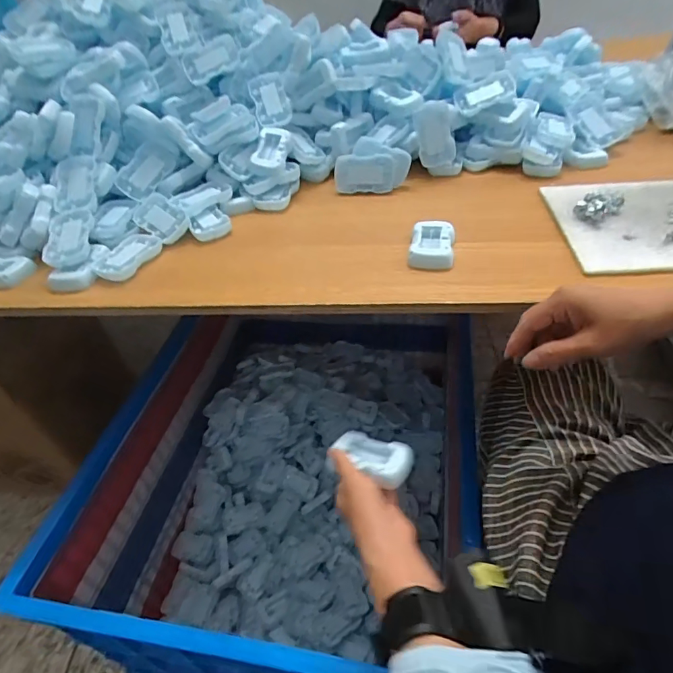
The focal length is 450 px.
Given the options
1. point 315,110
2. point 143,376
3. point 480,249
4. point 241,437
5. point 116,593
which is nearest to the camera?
point 480,249

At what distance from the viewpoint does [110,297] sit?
21.07 inches

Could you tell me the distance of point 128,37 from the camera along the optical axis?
0.709 meters

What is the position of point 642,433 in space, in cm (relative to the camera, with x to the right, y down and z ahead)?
(34.9, 11.0, 51.4)

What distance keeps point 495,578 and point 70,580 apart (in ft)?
2.242

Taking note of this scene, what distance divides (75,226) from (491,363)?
1057 mm

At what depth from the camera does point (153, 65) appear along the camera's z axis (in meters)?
0.691

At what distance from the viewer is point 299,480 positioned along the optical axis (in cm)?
99.0

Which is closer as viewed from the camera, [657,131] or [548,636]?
[548,636]

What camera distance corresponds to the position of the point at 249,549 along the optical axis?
919 mm

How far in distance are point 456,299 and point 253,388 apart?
0.656m

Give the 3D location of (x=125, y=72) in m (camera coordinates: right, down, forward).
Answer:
(-0.312, -0.391, 0.668)

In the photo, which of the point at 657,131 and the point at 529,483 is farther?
the point at 657,131

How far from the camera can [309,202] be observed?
0.675 metres

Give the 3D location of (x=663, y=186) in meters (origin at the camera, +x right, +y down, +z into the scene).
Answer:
(0.440, -0.202, 0.607)

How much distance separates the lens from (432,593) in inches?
13.31

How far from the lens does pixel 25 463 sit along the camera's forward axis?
100.9 centimetres

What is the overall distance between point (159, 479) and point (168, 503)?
0.243ft

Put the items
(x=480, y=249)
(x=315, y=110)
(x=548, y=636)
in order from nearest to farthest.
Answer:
(x=548, y=636)
(x=480, y=249)
(x=315, y=110)

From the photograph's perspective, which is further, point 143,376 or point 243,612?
point 143,376

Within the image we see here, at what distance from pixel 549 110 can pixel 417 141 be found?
23.4 cm

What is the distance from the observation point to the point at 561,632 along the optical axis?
289 mm

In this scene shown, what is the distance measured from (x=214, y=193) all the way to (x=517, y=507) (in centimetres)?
55.7
